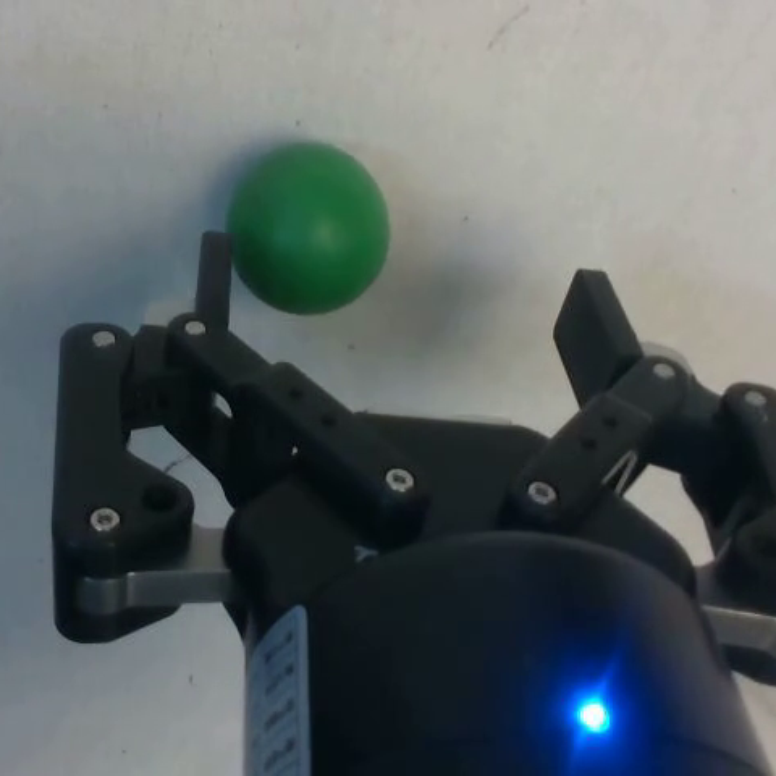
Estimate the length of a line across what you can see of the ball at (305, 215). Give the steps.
Physical span ≈ 4.2 cm
Edge pixels: (292, 142), (324, 312)
Span in the image = √((324 − 292)² + (312 − 142)²) = 173 px
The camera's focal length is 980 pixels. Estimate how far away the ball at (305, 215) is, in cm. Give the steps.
Distance = focal length × physical span ÷ span in the image = 980 × 4.2 ÷ 173 = 23.8 cm
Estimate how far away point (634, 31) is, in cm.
24.4
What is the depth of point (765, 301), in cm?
29.6
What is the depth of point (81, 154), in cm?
26.3
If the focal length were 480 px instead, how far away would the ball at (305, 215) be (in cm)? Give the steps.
Distance = focal length × physical span ÷ span in the image = 480 × 4.2 ÷ 173 = 11.7 cm
